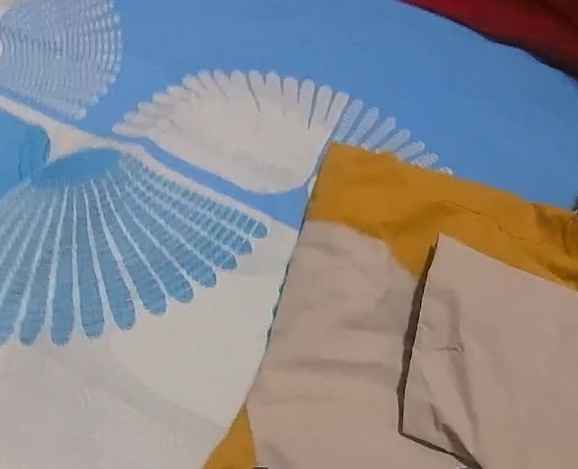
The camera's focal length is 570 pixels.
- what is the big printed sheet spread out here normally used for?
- covering a bed
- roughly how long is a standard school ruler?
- about 30 cm
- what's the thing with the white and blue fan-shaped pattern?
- a patterned bed sheet
- Find the real distance, not the image one, between the spot at pixel (34, 13) and the blue patterned bed at pixel (4, 232). Use cm.
- Around 25.3 cm.
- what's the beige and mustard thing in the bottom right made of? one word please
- fabric
- Guess how far the blue patterned bed at pixel (4, 232) is from the lens. Use cm.
- Around 28.7 cm.
